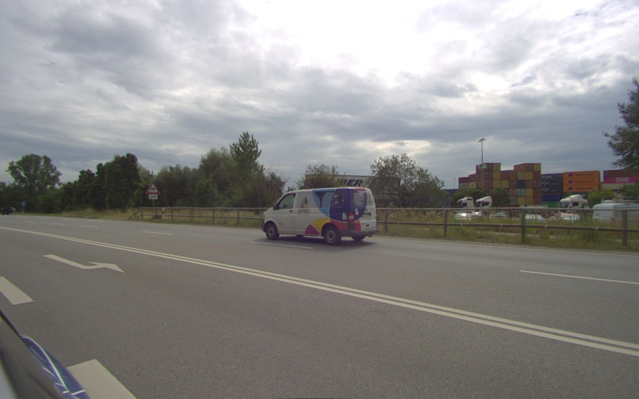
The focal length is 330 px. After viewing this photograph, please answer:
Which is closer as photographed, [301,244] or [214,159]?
[301,244]

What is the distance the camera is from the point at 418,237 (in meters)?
13.0

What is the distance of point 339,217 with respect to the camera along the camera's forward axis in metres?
10.9

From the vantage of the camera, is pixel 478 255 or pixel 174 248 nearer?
pixel 478 255

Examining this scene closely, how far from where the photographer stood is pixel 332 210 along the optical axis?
11134 mm

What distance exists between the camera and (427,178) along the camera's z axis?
25.1m

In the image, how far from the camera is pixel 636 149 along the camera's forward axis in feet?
86.7

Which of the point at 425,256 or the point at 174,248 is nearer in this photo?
the point at 425,256

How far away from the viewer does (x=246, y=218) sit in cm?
2239

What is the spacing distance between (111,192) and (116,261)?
1673 inches

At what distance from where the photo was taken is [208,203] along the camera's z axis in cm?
4436

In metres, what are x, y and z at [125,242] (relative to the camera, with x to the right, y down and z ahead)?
(-7.77, 1.75, 13.66)

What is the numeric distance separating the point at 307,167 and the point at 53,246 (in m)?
18.1

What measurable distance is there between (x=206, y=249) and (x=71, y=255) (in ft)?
13.0

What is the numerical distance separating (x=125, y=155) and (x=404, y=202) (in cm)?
4582

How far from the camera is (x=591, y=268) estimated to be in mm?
7002

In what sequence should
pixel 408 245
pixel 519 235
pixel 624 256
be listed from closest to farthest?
1. pixel 624 256
2. pixel 408 245
3. pixel 519 235

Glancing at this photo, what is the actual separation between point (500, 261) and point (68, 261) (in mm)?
11195

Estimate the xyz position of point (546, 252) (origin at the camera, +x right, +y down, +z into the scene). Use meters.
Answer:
(6.41, 1.45, 9.16)

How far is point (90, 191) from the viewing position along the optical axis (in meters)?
52.9

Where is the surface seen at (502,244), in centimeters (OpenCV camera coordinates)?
(603, 145, 1068)

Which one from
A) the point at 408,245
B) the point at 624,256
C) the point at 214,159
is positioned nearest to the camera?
the point at 624,256

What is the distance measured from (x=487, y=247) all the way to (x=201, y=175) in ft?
168
